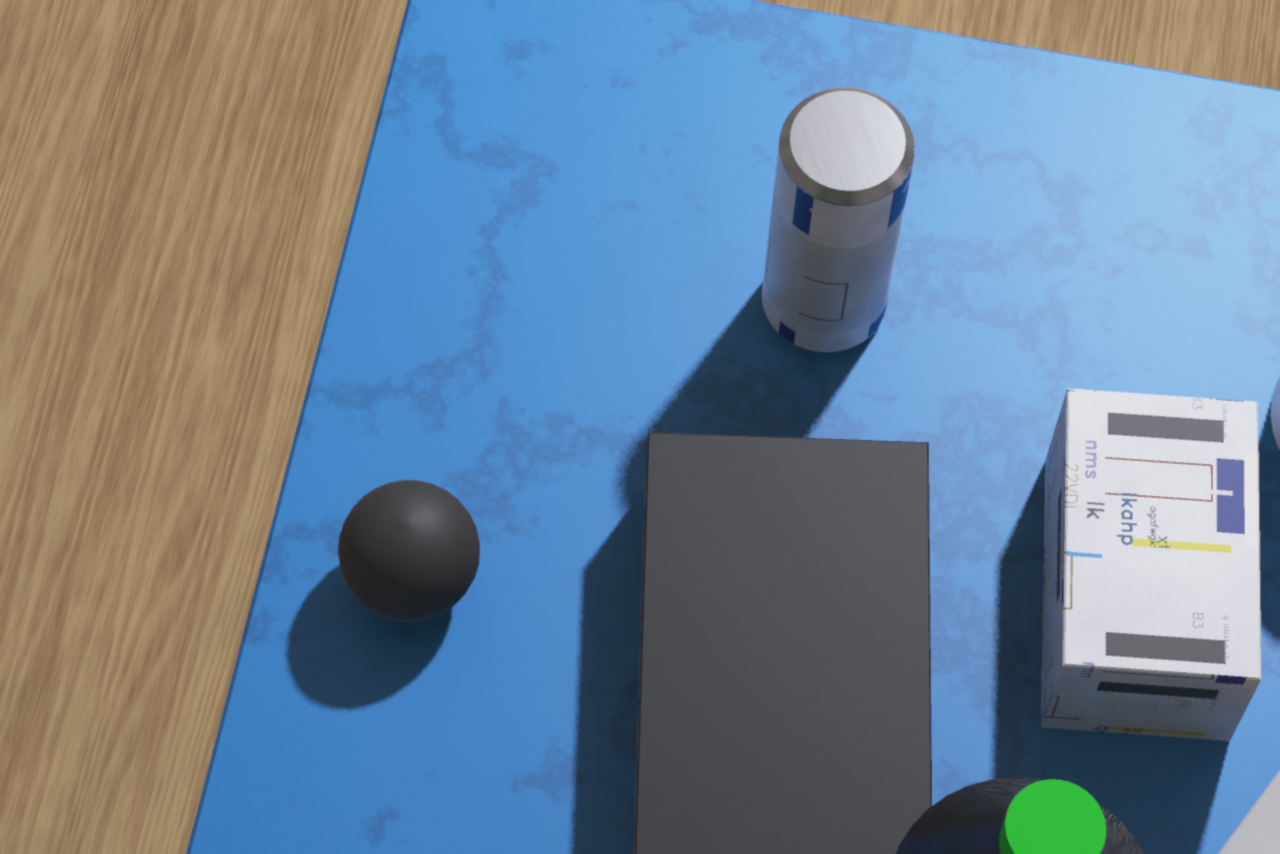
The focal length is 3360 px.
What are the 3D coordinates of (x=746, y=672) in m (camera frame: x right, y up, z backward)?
(0.041, -0.095, -1.293)

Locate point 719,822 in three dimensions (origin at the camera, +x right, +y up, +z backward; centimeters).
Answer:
(3.0, -14.9, -126.6)

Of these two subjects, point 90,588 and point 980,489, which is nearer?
point 980,489

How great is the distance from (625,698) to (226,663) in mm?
944

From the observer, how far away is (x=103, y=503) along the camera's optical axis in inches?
90.41

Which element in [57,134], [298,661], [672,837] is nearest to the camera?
[672,837]

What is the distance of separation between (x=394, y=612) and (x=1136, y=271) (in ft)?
1.169

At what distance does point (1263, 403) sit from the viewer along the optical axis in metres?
1.408

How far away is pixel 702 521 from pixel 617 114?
227 mm

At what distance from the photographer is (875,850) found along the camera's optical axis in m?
1.262

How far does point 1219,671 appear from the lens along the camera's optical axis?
128.2cm

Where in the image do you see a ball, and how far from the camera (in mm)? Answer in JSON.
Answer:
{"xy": [408, 550], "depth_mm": 1311}

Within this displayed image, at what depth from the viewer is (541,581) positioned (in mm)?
1366

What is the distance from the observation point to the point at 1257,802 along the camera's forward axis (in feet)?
4.199

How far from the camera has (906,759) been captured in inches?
50.33

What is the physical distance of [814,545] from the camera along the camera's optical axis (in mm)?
1316

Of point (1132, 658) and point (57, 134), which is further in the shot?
point (57, 134)

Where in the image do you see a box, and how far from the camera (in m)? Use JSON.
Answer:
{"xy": [1151, 565], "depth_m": 1.301}

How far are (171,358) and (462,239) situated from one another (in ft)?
3.105
